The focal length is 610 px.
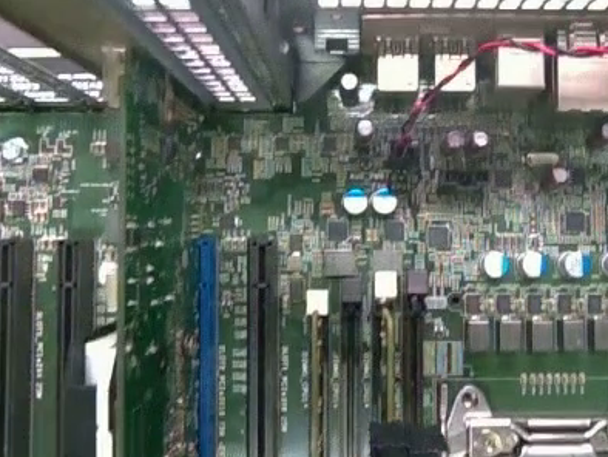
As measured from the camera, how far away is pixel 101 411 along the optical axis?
0.138 meters

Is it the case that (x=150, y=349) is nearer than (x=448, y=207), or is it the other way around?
(x=150, y=349)

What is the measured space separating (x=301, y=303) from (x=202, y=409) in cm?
4.6

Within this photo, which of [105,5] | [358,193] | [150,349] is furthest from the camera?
[358,193]

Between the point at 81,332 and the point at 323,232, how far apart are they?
0.085m

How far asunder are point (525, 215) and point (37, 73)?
0.153 metres

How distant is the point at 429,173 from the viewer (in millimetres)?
201

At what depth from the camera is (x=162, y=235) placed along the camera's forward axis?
16.0cm

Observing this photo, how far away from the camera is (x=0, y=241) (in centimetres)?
20.3

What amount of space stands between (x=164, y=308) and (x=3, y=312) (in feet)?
0.249

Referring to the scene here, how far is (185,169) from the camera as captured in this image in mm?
180

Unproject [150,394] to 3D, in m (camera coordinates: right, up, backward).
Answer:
(-0.036, -0.040, -0.151)

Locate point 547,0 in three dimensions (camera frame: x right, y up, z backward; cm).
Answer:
(6.5, 6.1, -15.8)

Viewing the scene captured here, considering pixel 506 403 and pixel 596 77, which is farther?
pixel 506 403

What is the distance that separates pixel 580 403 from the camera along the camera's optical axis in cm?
19.5

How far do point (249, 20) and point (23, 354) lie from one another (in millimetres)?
141

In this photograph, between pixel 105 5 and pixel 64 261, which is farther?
pixel 64 261

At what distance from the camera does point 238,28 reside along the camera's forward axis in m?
0.131

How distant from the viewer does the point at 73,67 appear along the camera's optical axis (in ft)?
0.539

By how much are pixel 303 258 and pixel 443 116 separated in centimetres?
6.7

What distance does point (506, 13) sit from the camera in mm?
166

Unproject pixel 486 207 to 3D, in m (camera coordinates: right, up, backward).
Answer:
(0.061, 0.007, -0.200)

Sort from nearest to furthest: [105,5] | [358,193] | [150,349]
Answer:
[105,5], [150,349], [358,193]
